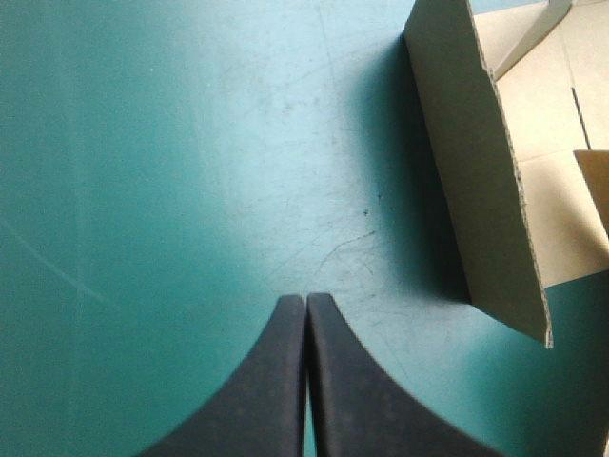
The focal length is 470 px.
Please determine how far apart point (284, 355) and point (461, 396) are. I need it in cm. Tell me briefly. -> They're about 24cm apart.
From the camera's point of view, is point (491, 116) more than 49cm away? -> no
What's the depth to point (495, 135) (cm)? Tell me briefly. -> Looks like 22cm.
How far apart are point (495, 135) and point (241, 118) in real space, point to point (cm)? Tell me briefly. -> About 14cm.
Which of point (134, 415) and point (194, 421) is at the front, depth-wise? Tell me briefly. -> Point (194, 421) is the nearer one.
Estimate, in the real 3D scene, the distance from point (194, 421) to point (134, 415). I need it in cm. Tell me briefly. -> Close to 22cm.
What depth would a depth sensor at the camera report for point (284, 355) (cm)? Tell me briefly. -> Around 9cm.
